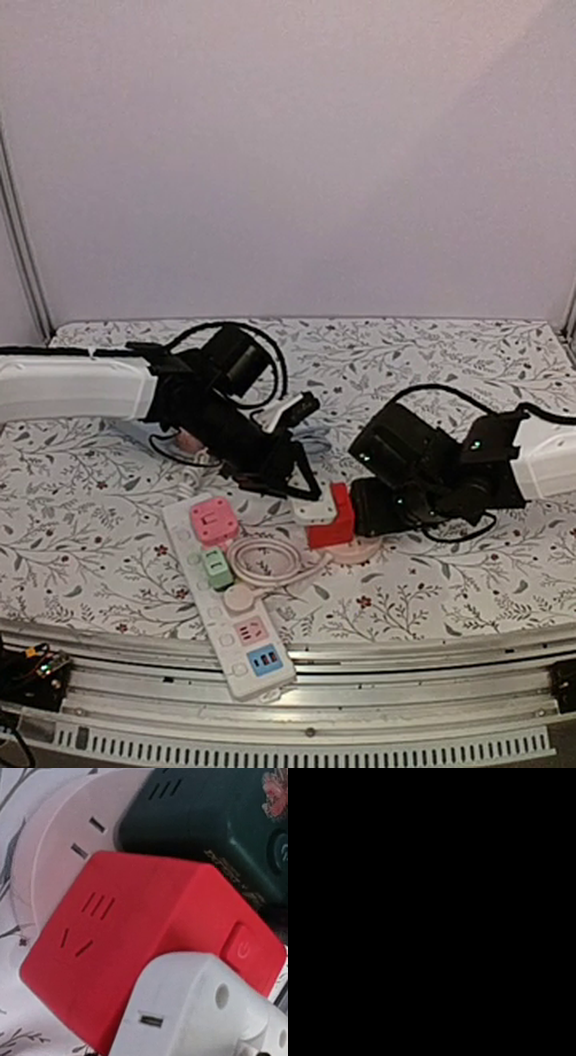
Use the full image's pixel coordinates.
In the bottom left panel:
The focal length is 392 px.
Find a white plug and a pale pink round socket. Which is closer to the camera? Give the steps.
White plug: pixel (190, 1050), depth ~ 7.6 cm
Pale pink round socket: pixel (57, 847), depth ~ 14.1 cm
Compare the depths: 7.6 < 14.1
Closer: white plug
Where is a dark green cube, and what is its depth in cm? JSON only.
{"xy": [224, 809], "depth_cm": 11.1}
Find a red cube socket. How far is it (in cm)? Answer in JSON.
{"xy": [144, 947], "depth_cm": 9.7}
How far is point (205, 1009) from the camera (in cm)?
8.0
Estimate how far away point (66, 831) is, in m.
0.143
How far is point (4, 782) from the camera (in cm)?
15.2
